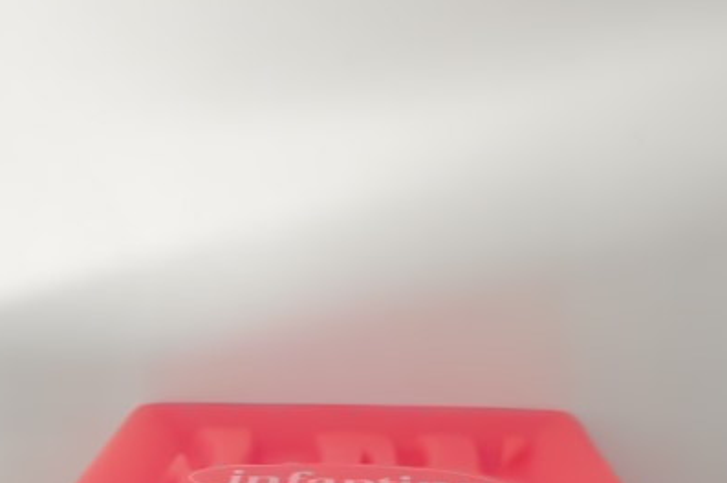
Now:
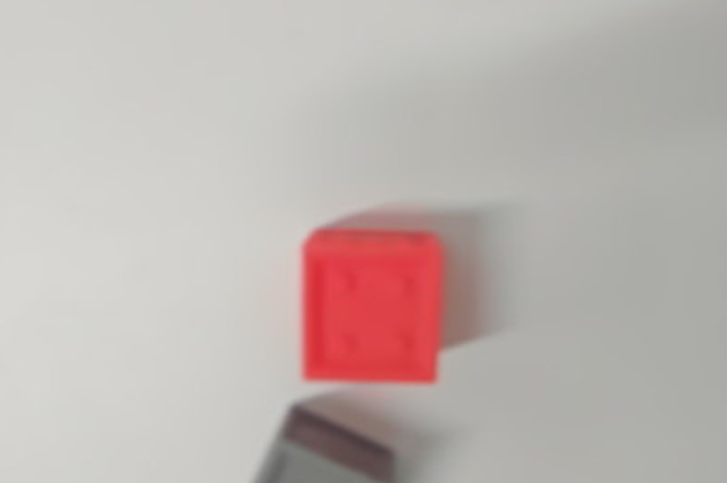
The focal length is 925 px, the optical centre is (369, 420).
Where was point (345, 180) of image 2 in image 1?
[255, 224]
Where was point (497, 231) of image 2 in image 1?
out of view
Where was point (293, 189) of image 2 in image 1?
[69, 256]
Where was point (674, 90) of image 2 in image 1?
out of view
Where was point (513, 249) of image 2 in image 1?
out of view
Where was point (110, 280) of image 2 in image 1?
out of view
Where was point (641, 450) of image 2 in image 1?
out of view
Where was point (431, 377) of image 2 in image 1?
out of view
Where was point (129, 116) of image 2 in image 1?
out of view
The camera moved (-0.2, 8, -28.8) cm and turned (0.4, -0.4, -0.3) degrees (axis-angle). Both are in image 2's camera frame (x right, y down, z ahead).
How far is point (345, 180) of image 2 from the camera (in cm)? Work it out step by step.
Same point in image 1: (255, 224)
Lens distortion: small
With the camera's turn undone = (255, 224) rotated by (-0.4, 0.4, 0.3) degrees = (263, 230)
Disparity in x = 263 - 345 = -82 px
Pixels from centre = 263 - 369 = -106 px
Depth = (focal length × move right - pixels from centre × move ahead) / disparity = (925 × (-0.2) - (-106) × (-28.8)) / (-82) = (-185 - 3052.8) / (-82) = -3237.8 / (-82) = 39.5 cm
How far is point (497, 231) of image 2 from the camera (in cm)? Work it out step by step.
Same point in image 1: out of view, so can't triangulate
Estimated depth ≈ 40.2 cm
